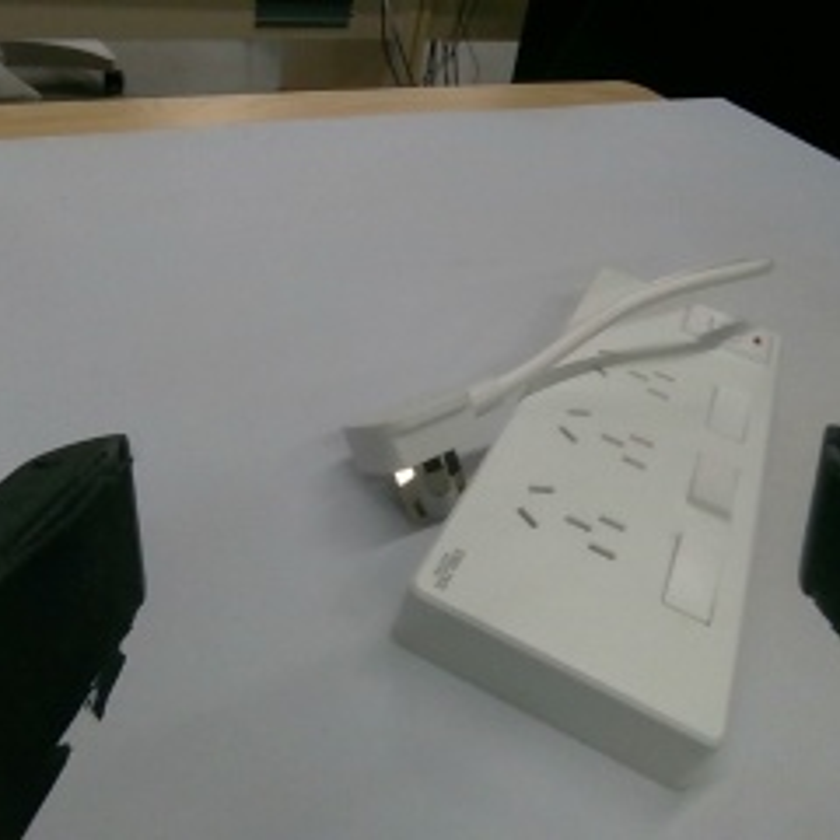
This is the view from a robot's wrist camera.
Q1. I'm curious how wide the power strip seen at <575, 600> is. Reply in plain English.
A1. That'd be about 8.3 centimetres.

